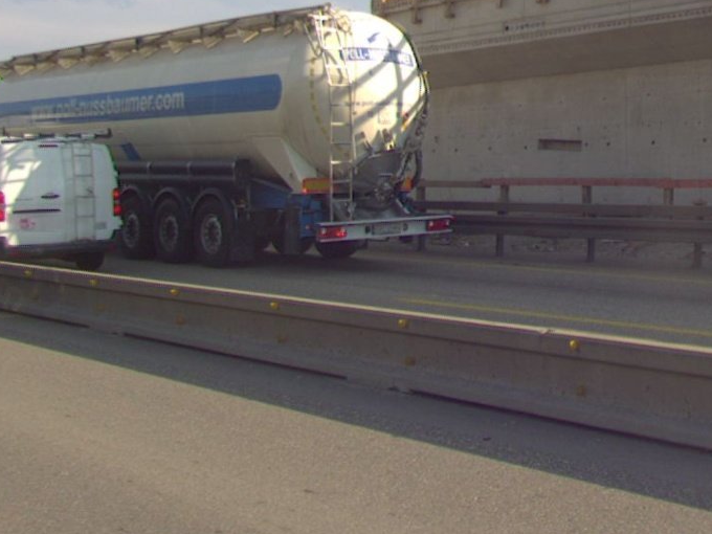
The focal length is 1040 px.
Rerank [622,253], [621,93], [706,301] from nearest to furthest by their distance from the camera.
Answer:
1. [706,301]
2. [622,253]
3. [621,93]

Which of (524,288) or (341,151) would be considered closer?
(524,288)

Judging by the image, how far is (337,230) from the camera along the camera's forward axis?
14404 millimetres

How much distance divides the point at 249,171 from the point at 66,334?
223 inches

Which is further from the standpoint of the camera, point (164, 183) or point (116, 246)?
point (164, 183)

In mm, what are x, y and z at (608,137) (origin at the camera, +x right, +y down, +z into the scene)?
(4960, -2451, 20113)

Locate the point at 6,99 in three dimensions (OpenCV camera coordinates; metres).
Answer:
(-6.91, -3.36, 22.88)

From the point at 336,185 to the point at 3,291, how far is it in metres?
4.63

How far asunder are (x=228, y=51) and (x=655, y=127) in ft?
26.5

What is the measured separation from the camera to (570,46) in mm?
19593

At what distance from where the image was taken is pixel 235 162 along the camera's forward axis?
54.5 ft

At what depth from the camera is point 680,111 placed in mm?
18689

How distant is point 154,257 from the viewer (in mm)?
18511

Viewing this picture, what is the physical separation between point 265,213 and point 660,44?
7.72 meters

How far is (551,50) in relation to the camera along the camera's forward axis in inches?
789

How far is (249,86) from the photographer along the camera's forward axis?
15.6m

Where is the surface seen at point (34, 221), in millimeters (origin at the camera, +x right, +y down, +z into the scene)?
(-4086, -627, 14855)

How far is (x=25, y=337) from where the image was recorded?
1061cm

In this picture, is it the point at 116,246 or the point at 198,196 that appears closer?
the point at 116,246

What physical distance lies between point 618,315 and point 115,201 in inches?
319

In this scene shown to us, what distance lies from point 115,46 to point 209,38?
3.16m

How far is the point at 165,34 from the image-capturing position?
692 inches

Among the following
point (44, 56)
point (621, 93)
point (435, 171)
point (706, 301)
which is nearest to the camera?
point (706, 301)
